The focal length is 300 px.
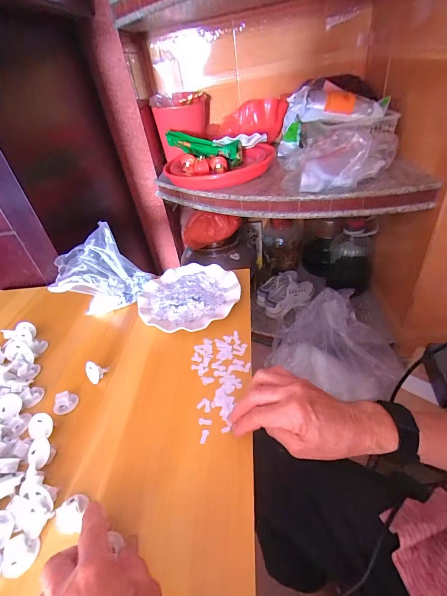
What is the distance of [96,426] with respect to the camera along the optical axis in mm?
397

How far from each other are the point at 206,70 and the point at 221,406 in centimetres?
131.7

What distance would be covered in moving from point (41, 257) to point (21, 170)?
62.0 cm

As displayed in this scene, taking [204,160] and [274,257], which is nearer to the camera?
[204,160]

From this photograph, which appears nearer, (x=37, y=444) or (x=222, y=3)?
(x=37, y=444)

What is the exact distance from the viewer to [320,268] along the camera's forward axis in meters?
1.374

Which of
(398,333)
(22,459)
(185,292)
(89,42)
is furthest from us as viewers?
(398,333)

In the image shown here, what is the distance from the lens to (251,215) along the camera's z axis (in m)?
0.870

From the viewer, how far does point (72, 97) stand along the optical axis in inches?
34.94

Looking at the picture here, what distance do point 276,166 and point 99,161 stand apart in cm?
61.2

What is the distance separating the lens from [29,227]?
2.035 feet

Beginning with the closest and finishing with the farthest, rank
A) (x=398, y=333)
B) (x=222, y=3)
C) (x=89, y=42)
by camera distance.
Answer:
1. (x=89, y=42)
2. (x=222, y=3)
3. (x=398, y=333)

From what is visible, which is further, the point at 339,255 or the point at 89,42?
the point at 339,255

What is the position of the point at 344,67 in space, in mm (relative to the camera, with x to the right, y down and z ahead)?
(471, -900, 1195)

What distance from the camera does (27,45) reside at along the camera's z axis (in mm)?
757

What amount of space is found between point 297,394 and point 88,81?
3.286ft

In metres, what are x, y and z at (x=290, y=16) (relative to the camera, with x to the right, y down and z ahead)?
(0.212, -0.888, 0.960)

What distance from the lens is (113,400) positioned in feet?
1.391

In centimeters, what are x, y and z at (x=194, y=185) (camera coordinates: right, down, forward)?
(-8.7, -33.7, 91.1)

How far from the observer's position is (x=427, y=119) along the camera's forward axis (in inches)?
31.92

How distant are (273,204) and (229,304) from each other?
417 mm

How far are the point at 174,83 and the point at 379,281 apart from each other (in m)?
1.071

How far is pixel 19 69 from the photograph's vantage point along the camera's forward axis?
81.8 centimetres
